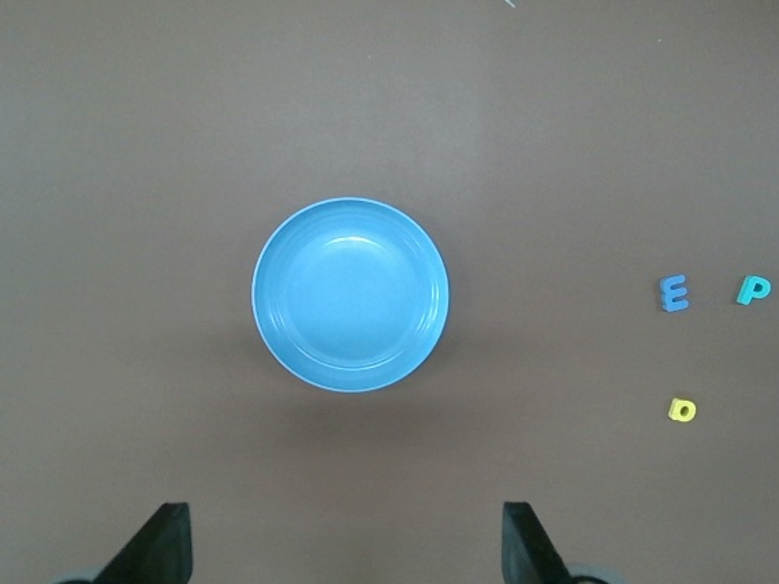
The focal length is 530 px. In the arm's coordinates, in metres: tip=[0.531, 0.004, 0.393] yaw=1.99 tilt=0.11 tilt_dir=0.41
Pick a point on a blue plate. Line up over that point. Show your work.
Blue plate: pixel (349, 313)
Spot straight below the gripper: (371, 297)
Gap right in the picture ≈ -0.023 m
Gap up in the picture ≈ -0.016 m
Picture right, in the arm's axes = (cos(yaw), sin(yaw)) = (cos(1.99), sin(1.99)) = (-0.407, 0.913)
Picture up, in the arm's axes = (-sin(yaw), cos(yaw)) = (-0.913, -0.407)
Move = gap right × picture right + gap up × picture up = -0.023 × (-0.407, 0.913) + (-0.016) × (-0.913, -0.407) = (0.024, -0.014) m
Goal = tip + move = (0.531, 0.004) + (0.024, -0.014) = (0.555, -0.010) m
Distance to move = √(0.024² + (-0.014)²) = 0.028 m
Already lined up (within 0.02 m)? 0.028 ≥ 0.02, so no
